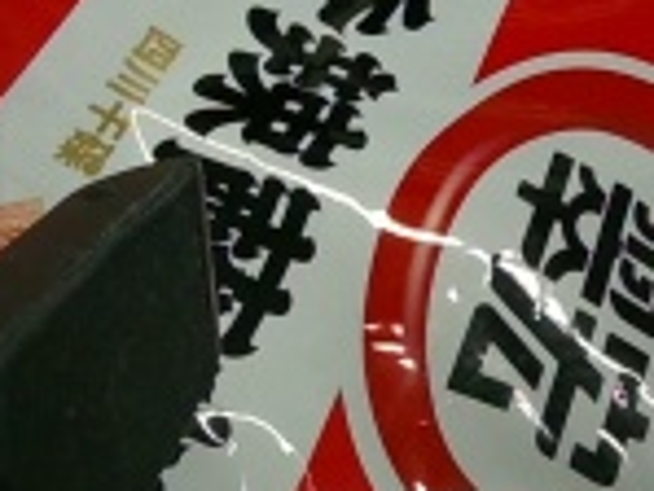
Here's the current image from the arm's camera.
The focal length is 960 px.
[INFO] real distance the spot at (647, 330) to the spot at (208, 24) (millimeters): 82
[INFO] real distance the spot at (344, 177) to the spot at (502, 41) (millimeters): 38
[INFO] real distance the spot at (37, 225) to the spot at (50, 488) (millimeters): 23
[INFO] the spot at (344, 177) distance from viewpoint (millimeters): 142
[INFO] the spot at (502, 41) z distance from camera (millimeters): 155
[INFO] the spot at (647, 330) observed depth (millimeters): 131
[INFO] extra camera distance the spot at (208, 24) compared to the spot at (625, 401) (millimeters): 25
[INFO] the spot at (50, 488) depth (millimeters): 73
